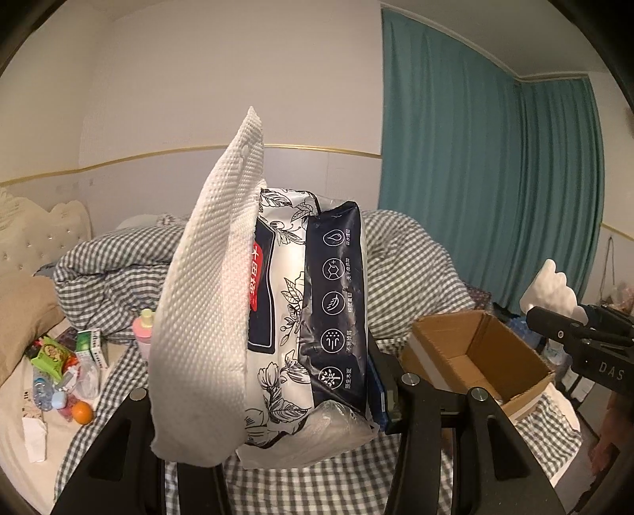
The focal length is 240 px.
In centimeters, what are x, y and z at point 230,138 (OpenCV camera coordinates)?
(-42.8, -74.2, 117.3)

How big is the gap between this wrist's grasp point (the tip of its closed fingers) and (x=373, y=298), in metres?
0.493

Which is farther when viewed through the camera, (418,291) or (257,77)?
(257,77)

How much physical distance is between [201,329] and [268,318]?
34 millimetres

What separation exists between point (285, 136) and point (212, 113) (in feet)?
1.485

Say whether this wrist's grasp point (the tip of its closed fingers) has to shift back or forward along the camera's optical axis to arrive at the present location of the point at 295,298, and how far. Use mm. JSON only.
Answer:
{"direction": "back", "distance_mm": 32}

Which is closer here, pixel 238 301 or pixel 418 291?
pixel 238 301

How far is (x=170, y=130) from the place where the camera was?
108.8 cm

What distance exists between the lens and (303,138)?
1.230m

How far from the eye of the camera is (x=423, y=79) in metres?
1.158

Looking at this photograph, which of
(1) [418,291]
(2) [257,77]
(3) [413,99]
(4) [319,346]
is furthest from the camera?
(3) [413,99]

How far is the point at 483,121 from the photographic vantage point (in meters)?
1.293

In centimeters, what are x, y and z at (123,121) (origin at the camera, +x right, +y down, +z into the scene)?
(-115.5, -94.4, 98.4)

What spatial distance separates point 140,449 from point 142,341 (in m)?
0.492

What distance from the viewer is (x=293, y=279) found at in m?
0.100

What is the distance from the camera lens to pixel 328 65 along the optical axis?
3.497ft

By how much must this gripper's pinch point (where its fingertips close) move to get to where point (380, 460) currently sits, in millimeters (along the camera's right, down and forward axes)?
(124, 286, 179)

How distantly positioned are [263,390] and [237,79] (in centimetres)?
154.0

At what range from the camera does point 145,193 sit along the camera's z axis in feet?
3.884

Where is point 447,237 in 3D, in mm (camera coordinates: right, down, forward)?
(1089, -267, 1661)

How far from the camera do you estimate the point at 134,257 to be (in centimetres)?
51.9

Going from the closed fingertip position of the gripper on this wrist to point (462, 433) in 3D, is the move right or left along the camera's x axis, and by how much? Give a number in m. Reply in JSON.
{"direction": "right", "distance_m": 0.051}

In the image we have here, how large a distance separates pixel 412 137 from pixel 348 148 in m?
0.482

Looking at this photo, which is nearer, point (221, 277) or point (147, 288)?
point (221, 277)

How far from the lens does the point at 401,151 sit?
4.434 ft

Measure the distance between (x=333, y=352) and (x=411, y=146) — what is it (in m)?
1.653

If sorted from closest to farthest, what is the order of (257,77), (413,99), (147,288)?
(147,288), (257,77), (413,99)
